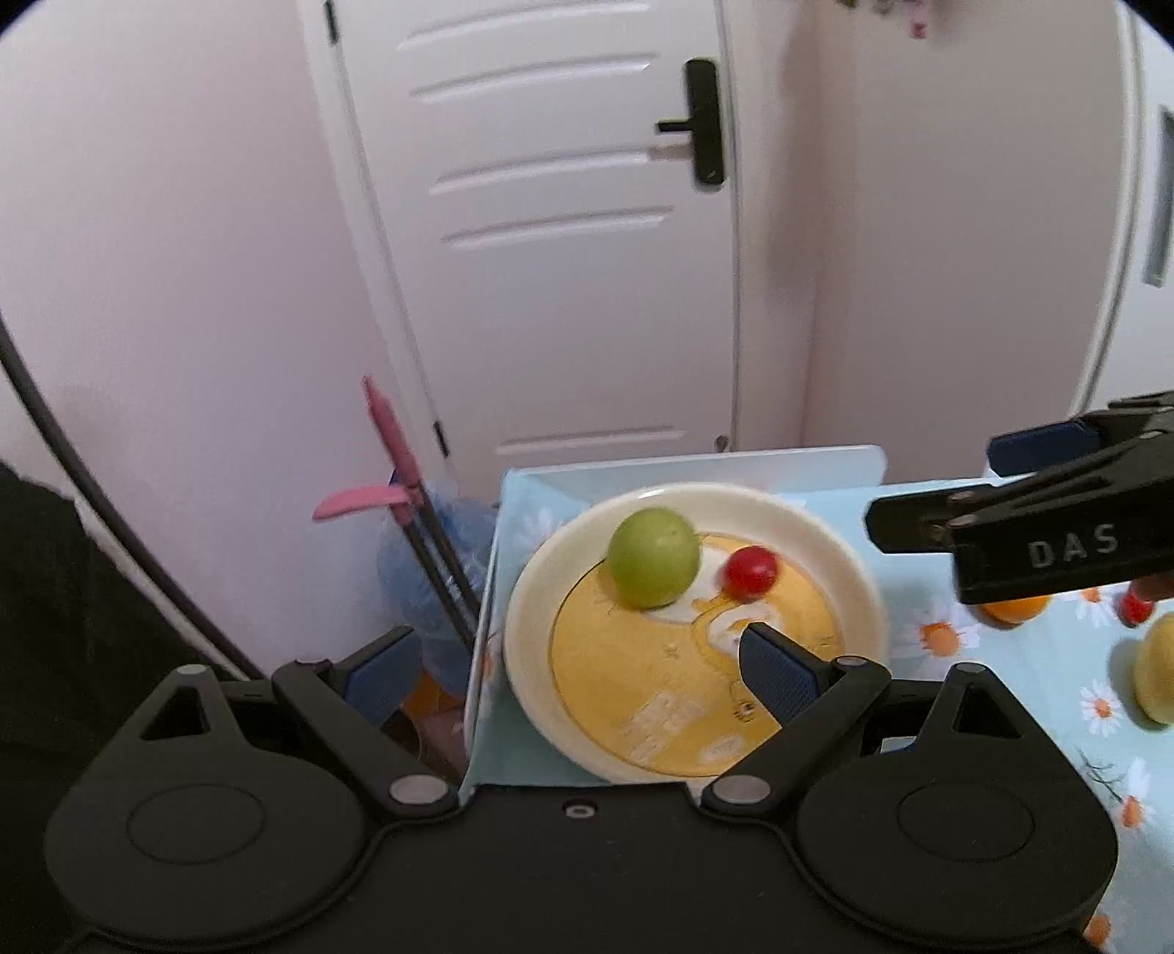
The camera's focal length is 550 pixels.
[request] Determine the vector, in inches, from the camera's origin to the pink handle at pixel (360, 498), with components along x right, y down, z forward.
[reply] [-8.3, -0.3, 19.5]
